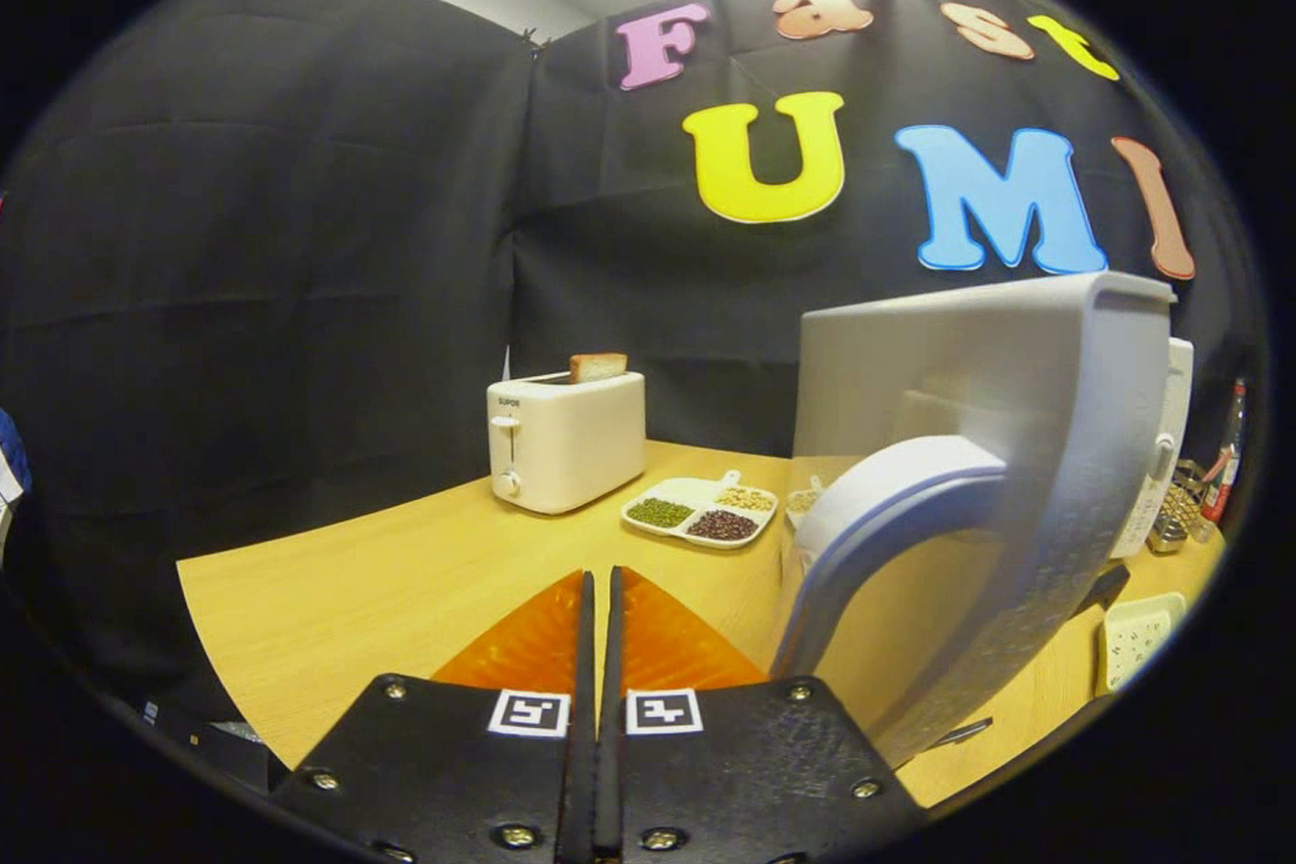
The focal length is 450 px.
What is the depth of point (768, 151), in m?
0.646
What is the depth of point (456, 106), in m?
0.797
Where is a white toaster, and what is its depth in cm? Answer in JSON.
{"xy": [563, 427], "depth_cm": 48.1}
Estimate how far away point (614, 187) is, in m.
0.828
